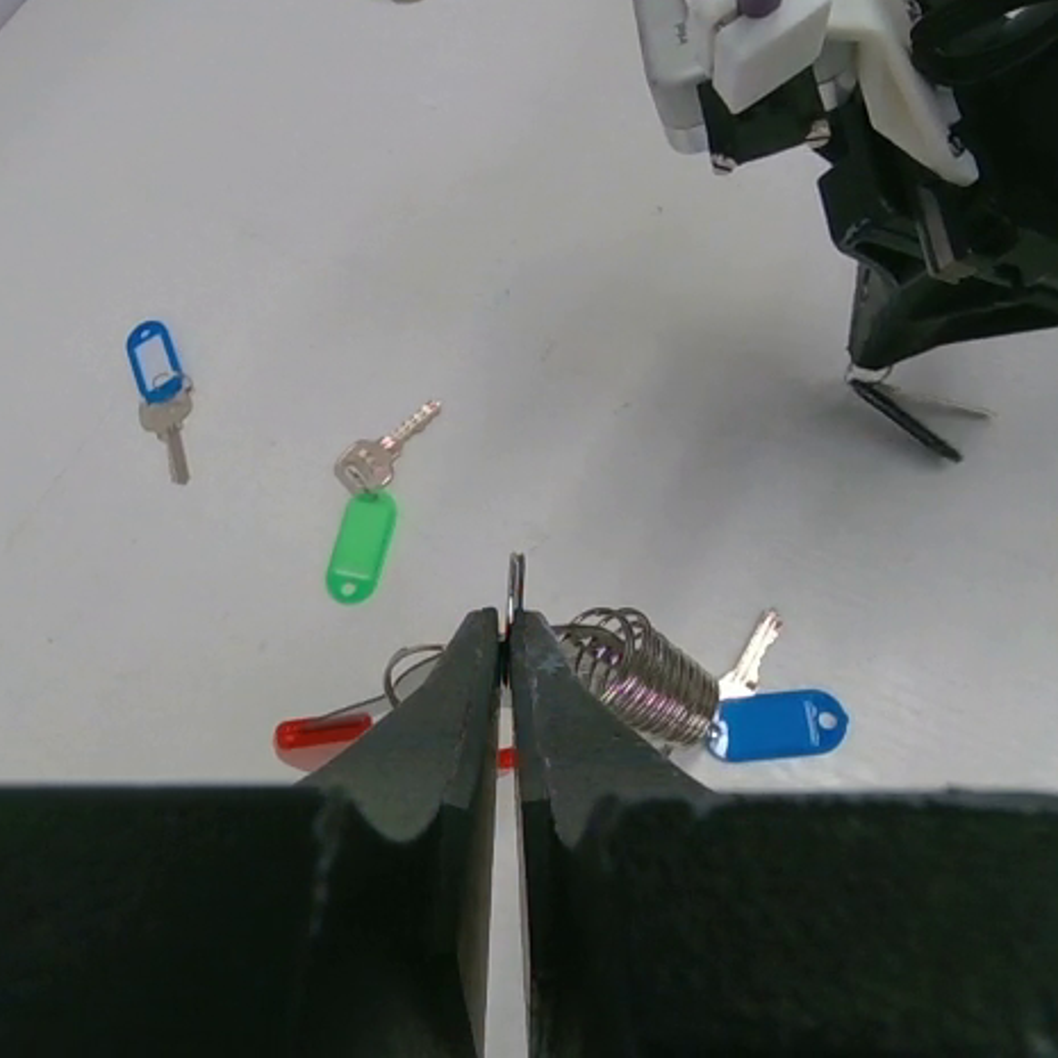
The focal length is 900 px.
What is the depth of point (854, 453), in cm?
33.8
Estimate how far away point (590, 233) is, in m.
0.40
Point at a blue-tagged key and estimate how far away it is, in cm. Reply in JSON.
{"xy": [158, 374], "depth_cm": 41.6}
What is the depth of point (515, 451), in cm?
36.7
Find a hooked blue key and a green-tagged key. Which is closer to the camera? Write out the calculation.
Hooked blue key: pixel (790, 722), depth ≈ 30.4 cm
Green-tagged key: pixel (365, 533), depth ≈ 36.2 cm
Comparison: 30.4 < 36.2
Answer: hooked blue key
